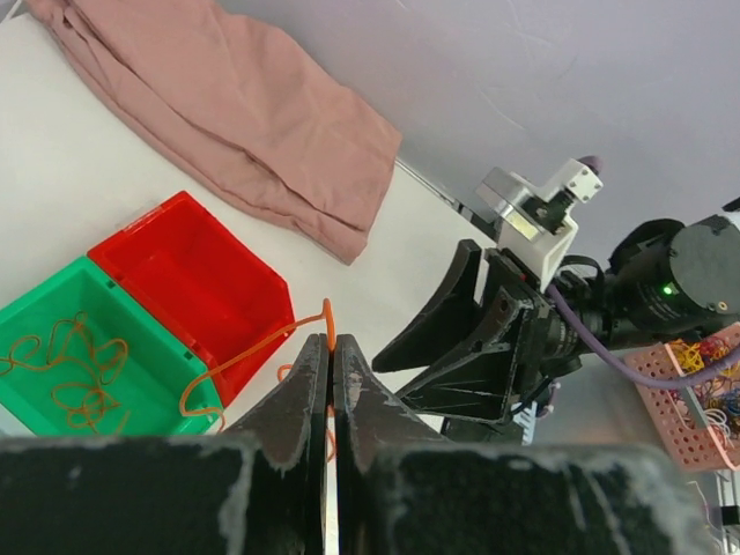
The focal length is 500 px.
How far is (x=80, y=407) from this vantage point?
0.416 meters

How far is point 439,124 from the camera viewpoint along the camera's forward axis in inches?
32.55

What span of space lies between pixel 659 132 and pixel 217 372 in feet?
2.223

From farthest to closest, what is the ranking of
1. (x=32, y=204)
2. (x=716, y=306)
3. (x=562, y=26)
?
(x=562, y=26)
(x=32, y=204)
(x=716, y=306)

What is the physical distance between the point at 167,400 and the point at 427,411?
0.829 feet

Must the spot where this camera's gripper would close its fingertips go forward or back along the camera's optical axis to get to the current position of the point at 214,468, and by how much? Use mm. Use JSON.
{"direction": "back", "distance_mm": 117}

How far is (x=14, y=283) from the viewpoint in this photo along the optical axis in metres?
0.438

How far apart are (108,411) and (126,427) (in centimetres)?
2.2

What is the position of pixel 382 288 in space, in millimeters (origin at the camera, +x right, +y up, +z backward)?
(15, -15, -668)

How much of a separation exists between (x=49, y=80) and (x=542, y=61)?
2.089 ft

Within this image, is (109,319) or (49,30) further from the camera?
(49,30)

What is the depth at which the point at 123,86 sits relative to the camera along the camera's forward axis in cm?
58.0

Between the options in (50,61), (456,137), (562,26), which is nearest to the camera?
(50,61)

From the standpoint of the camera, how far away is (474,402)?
35.5 centimetres

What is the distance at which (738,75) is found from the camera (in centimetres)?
64.7

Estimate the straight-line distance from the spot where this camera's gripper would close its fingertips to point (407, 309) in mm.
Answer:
530

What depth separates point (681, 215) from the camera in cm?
79.7

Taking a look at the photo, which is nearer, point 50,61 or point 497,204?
point 497,204

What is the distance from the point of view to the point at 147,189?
1.825 ft

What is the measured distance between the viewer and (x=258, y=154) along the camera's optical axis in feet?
2.076

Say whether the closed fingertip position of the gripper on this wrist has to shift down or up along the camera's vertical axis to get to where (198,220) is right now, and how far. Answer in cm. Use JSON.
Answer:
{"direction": "up", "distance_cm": 7.7}

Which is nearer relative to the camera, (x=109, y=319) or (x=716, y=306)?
(x=716, y=306)

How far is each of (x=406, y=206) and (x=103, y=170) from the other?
423 mm

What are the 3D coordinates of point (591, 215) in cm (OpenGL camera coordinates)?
(36.5, 10.2, -85.0)

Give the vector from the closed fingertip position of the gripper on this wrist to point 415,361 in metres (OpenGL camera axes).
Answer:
(0.047, -0.047, -0.246)

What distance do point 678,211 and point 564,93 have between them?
26.1 centimetres

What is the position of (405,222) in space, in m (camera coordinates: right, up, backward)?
(0.051, 0.082, -0.755)
